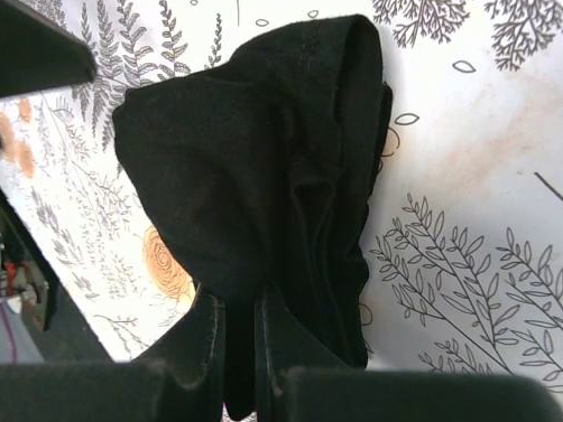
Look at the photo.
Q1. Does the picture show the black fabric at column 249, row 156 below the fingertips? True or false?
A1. False.

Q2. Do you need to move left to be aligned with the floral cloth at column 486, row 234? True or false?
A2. false

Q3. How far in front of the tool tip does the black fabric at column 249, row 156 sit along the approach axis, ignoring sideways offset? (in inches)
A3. I'd say 0.5 in.

